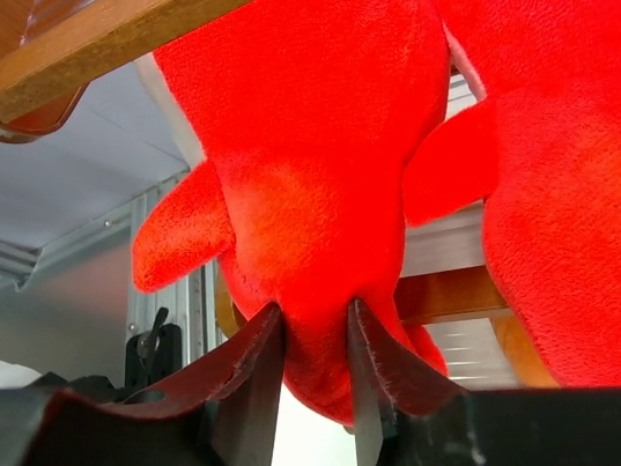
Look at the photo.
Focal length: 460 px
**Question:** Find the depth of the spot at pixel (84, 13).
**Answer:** 124 millimeters.

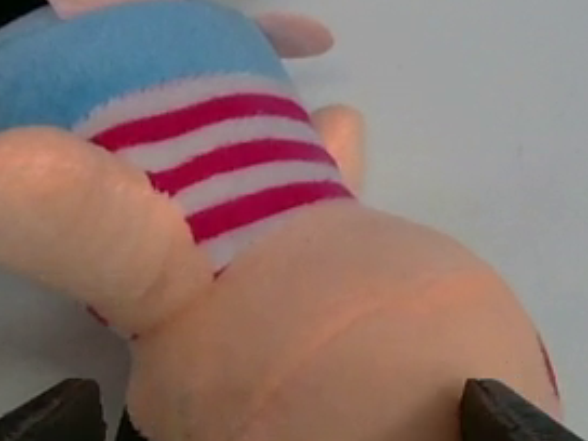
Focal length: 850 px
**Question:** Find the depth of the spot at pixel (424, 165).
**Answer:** 272 millimeters.

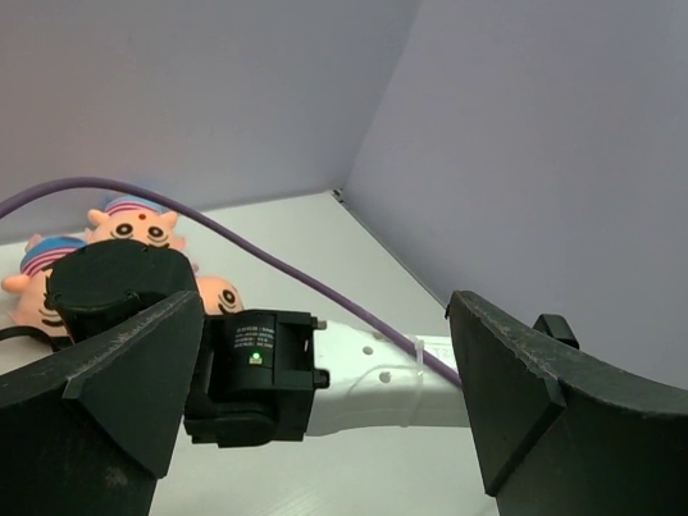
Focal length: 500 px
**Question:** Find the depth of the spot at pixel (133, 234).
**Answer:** 724 millimeters.

